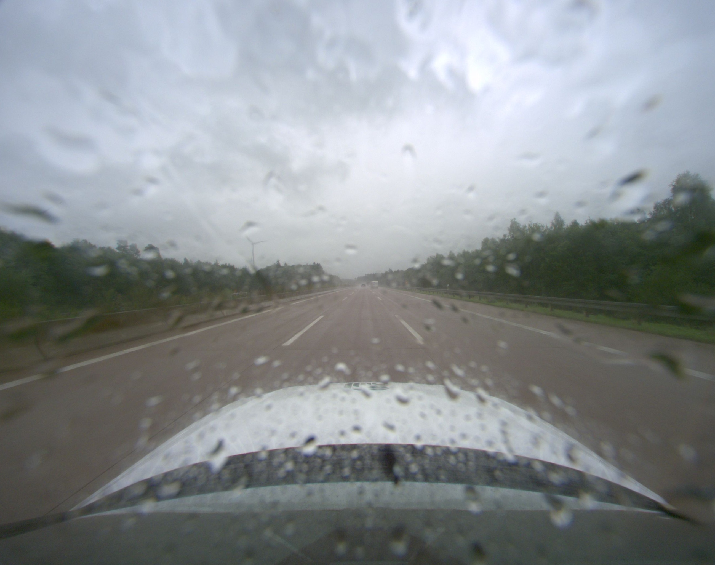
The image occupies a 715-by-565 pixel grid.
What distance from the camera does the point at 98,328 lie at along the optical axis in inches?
269

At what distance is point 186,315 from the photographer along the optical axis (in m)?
10.3

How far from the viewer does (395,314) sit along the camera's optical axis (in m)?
12.7

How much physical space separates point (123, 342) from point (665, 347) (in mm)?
13239

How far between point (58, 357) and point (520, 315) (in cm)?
1461

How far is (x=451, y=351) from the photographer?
5.76 meters

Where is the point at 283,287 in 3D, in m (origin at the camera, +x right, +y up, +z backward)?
(-6.95, -0.60, -23.60)

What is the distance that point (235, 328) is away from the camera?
9.39 meters

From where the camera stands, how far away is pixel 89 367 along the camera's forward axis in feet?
16.7

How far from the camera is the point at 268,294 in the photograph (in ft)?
62.8

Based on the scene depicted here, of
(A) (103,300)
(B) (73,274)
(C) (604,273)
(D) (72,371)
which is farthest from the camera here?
(B) (73,274)

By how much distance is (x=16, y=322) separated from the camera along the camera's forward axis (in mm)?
5496

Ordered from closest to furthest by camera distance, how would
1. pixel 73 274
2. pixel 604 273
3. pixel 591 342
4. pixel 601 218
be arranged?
pixel 591 342 → pixel 604 273 → pixel 601 218 → pixel 73 274

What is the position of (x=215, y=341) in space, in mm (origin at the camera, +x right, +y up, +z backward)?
(-3923, -1608, -7138)

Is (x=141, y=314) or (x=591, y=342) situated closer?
(x=591, y=342)

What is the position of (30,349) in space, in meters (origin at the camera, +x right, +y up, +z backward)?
(-6.69, -1.36, -5.39)

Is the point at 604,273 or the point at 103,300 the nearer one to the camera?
the point at 103,300

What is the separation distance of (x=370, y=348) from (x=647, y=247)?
4514 cm

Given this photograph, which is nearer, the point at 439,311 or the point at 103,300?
the point at 103,300

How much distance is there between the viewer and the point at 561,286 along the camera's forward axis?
34.7m

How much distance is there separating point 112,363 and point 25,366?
5.09 feet

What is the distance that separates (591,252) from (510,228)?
66.5ft

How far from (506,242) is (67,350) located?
58160mm
